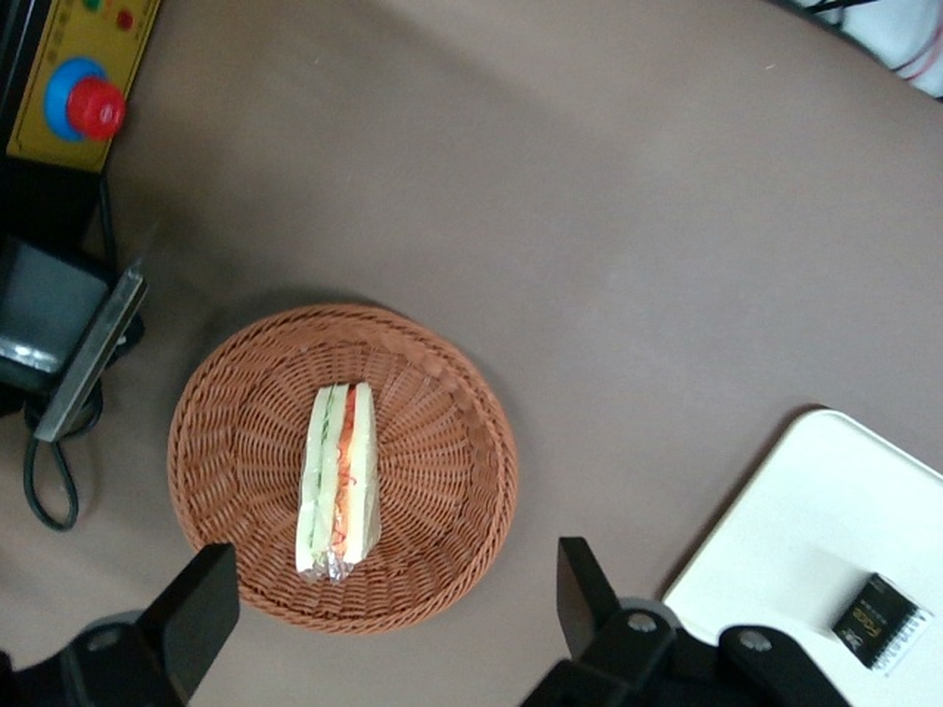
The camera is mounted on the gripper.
will need to grip the round reddish-brown basket, how wide is it about 11.4 inches
From this vantage point, how far off is the cream tray? about 21.4 inches
how far the round reddish-brown basket near (442, 427) from the small black packet near (881, 622) about 17.7 inches
